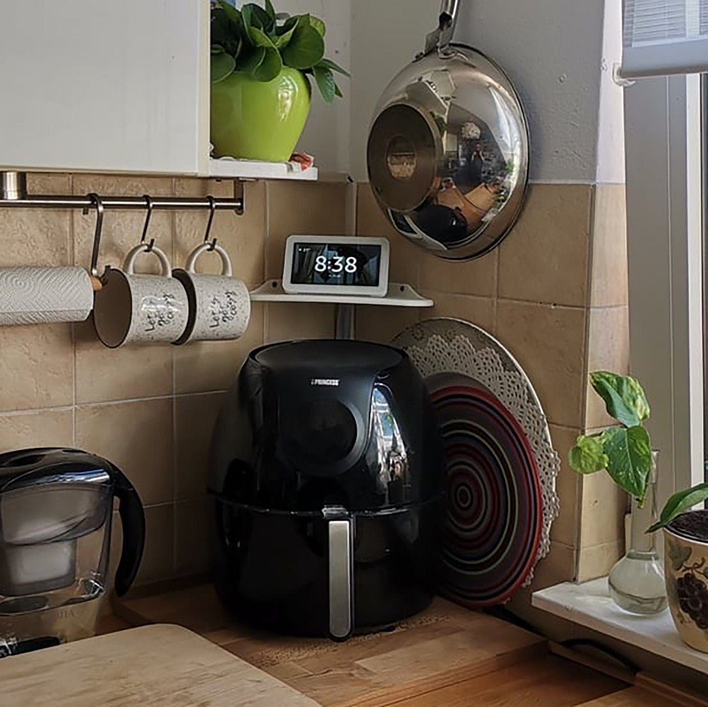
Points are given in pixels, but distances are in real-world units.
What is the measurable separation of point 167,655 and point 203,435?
0.43 m

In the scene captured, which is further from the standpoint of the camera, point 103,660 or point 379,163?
point 379,163

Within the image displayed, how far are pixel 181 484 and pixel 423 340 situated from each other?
16.2 inches

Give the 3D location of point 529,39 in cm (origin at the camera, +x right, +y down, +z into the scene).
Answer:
(23, -41, 149)

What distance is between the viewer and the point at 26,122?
47.1 inches

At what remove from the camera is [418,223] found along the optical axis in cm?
157

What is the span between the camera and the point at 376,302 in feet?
5.39

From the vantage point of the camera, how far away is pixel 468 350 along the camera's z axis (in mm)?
1598

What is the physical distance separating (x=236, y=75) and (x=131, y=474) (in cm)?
57

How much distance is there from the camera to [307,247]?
168 cm

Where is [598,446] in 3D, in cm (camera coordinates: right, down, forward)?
(29, 11, 134)

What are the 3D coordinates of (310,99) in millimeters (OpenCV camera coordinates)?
(-61, -354, 1593)

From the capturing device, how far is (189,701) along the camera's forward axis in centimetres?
119

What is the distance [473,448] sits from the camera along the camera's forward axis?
1.59 meters

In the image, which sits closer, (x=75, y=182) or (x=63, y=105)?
(x=63, y=105)

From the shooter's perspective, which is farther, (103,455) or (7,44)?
(103,455)

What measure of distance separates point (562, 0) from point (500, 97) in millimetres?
140

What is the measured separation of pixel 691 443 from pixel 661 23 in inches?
20.1

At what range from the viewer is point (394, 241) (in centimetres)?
174

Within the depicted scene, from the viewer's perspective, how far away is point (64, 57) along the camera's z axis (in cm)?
121

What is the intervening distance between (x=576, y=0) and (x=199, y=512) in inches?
34.8
